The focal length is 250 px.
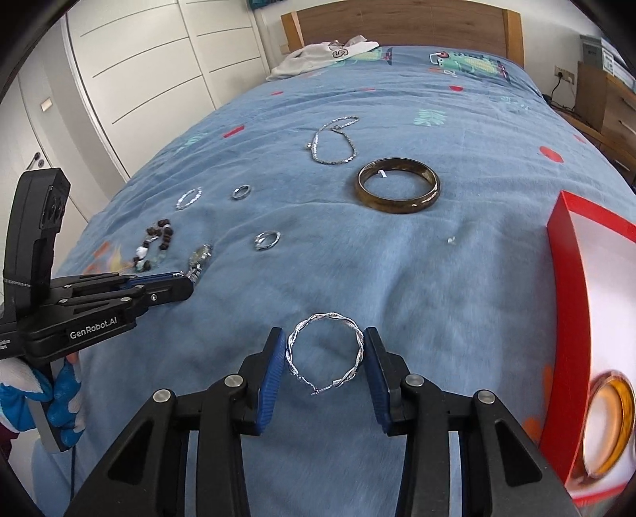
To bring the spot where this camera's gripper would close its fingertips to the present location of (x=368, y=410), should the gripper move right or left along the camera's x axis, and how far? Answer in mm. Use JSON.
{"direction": "right", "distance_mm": 19}

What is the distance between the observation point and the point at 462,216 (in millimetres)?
159

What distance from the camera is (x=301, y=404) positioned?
108mm

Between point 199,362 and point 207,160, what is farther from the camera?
point 207,160

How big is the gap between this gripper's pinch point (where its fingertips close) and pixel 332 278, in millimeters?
38

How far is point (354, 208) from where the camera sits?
18.4 cm

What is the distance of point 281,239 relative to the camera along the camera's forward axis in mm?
182

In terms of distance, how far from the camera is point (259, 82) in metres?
1.410

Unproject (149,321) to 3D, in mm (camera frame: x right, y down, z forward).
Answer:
(-151, 43, 170)

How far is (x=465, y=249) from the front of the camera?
14.1 cm

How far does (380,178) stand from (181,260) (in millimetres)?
200

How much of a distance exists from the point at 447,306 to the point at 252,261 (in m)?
0.136

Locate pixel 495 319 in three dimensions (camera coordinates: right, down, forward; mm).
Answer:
(95, 27, 110)

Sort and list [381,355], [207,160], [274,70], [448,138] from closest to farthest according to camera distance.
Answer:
[381,355]
[448,138]
[207,160]
[274,70]

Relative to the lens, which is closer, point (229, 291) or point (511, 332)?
point (511, 332)

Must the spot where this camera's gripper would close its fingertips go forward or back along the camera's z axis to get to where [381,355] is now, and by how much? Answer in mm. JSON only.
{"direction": "back", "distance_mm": 36}

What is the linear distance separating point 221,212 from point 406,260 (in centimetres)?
18.3

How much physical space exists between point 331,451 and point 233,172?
0.304 meters

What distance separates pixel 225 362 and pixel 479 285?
0.158m

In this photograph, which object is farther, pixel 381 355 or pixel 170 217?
pixel 170 217

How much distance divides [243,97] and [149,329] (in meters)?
0.999

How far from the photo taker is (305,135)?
300 mm

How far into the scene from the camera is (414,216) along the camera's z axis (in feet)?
0.549

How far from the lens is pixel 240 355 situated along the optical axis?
134 mm

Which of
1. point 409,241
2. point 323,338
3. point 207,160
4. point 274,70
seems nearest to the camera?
point 323,338

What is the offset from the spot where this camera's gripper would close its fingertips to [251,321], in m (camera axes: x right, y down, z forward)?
(-0.046, -0.005, 0.016)

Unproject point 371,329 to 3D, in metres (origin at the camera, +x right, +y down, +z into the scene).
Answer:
(0.023, 0.028, 0.113)
